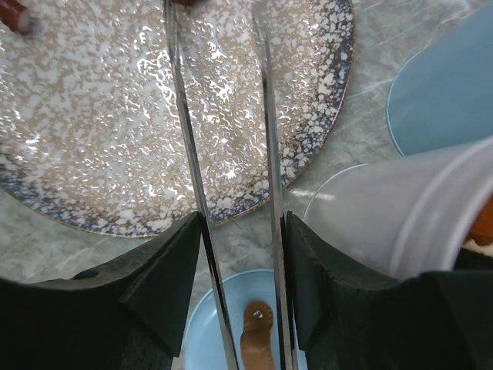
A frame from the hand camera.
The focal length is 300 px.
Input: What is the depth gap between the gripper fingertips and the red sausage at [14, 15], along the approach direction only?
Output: 4.9 inches
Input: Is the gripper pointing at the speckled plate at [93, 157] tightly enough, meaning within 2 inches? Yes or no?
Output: no
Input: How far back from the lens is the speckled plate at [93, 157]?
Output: 8.2 inches
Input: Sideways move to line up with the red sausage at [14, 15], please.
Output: left by 5.8 inches
